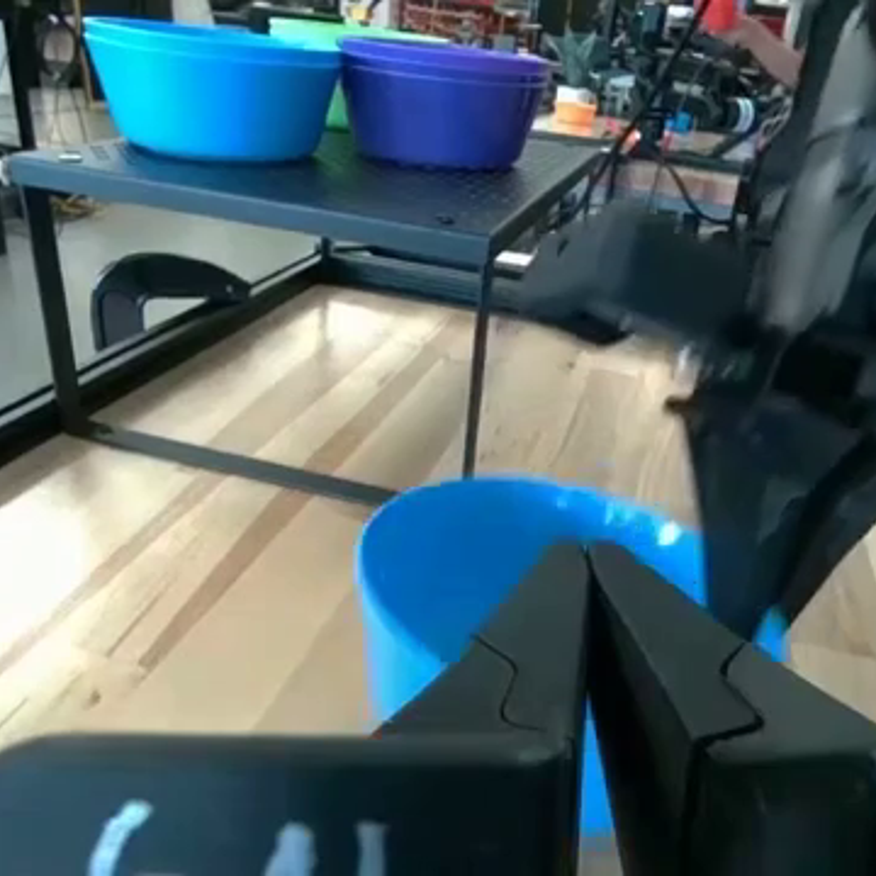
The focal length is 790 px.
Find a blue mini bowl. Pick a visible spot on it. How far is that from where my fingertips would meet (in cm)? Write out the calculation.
Where the fingertips would meet: pixel (597, 583), depth ≈ 11.0 cm
Blue mini bowl: pixel (251, 120), depth ≈ 37.0 cm
Forward = object depth − fingertip depth = 37.0 − 11.0 = 26.0 cm
Right of the fingertips ≈ -13.9 cm
Down from the fingertips ≈ -17.2 cm
Distance = √(forward² + right² + down²) = √(26.0² + (-13.9)² + (-17.2)²) = 34.1 cm
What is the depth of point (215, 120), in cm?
36.4
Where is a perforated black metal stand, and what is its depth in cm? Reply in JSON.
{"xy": [434, 220], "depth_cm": 32.4}
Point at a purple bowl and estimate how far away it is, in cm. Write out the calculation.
Pixel: (429, 120)
Edge pixels: (352, 112), (529, 130)
Size in pixels = √((529 − 352)² + (130 − 112)²) = 178 px
Actual size ≈ 9.6 cm
Depth = focal length × actual size / size in pixels = 790 × 9.6 / 178 = 42.6 cm
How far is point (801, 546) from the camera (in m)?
0.227
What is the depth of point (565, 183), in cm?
44.7
